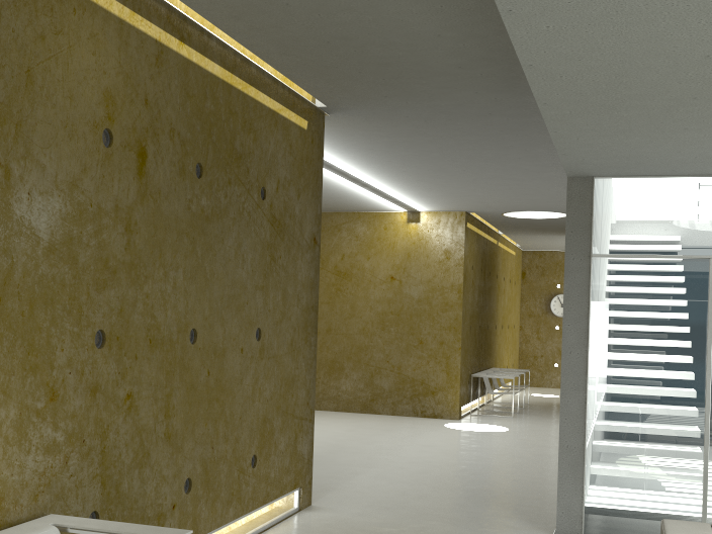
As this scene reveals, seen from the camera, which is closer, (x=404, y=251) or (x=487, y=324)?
(x=404, y=251)

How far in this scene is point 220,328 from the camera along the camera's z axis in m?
5.74

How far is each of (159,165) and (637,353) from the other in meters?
3.72

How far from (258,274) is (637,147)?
8.69 feet

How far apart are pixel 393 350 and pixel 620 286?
8008 mm

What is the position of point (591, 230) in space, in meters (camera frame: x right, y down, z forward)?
(1.75, -0.27, 6.71)

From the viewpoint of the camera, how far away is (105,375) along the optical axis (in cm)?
447

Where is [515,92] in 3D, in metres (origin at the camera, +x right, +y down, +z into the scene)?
(1.18, -1.29, 6.73)

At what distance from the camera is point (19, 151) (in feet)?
12.5

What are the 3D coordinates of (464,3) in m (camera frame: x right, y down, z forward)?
(0.58, -1.41, 4.88)

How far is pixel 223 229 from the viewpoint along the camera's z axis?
575cm

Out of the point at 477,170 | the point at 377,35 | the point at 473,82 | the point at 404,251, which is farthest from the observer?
the point at 404,251

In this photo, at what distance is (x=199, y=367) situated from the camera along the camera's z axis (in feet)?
17.9

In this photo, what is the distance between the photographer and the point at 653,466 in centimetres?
648

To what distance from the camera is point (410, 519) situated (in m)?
7.06

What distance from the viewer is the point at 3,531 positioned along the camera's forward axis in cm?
366

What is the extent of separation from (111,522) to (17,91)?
6.23ft

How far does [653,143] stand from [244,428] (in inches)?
127

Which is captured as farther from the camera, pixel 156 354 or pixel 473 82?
pixel 473 82

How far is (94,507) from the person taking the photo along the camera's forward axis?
438 cm

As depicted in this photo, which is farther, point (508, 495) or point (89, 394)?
point (508, 495)

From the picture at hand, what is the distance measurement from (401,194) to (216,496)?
7441mm

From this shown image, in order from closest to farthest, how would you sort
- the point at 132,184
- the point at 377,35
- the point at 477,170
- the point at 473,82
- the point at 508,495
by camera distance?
1. the point at 132,184
2. the point at 377,35
3. the point at 473,82
4. the point at 508,495
5. the point at 477,170
